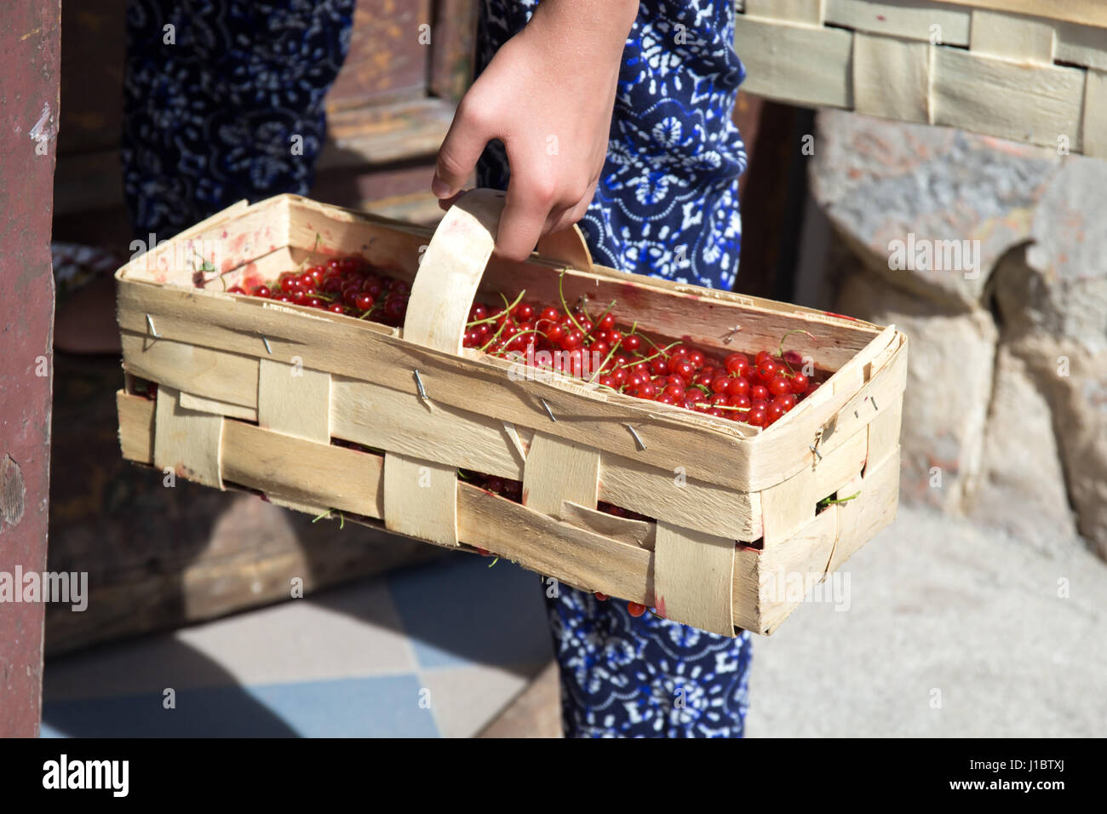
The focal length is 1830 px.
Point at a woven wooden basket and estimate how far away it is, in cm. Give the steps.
Location: (498, 418)
Endpoints: (122, 323), (891, 501)
Size in the image = sqrt((891 - 122)**2 + (501 - 323)**2) = 789 px
True size ~ 37.9 cm
Distance = focal length * true size / size in the image = 1830 * 37.9 / 789 = 87.9 cm
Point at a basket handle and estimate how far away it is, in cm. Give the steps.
Location: (467, 267)
Endpoints: (403, 334), (576, 227)
Size in the image = sqrt((576 - 403)**2 + (334 - 227)**2) = 203 px
True size ~ 9.6 cm
Distance = focal length * true size / size in the image = 1830 * 9.6 / 203 = 86.5 cm
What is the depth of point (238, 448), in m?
0.925
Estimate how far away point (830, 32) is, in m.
1.146
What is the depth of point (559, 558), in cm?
86.7
